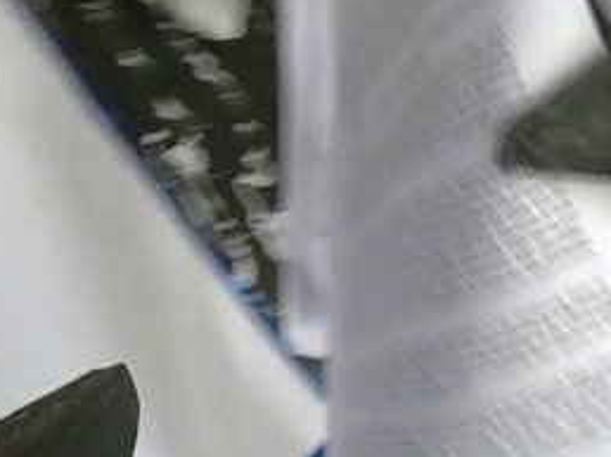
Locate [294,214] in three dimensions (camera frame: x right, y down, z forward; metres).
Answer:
(-0.005, -0.008, 0.529)

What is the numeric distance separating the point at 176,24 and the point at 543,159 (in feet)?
1.09

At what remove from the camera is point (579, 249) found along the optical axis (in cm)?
25.9

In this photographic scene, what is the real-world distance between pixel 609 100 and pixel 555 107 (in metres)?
0.01

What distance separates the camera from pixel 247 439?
0.46 meters

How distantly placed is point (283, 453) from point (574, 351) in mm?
239

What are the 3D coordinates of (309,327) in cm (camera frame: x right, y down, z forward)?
(0.3, 5.4, 50.4)

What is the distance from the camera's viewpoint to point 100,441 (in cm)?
13.3

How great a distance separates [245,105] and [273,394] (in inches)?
6.68

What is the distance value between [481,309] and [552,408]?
1.41 inches

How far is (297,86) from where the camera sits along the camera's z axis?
1.854ft

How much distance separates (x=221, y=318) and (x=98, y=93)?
0.13m

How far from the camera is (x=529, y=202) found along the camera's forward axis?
26.1cm

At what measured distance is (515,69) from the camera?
261 mm

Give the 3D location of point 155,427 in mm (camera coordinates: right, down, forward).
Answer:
(-70, 95, 442)

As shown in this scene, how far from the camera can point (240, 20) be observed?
0.56 meters

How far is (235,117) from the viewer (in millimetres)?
535

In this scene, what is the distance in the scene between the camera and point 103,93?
50.2 cm
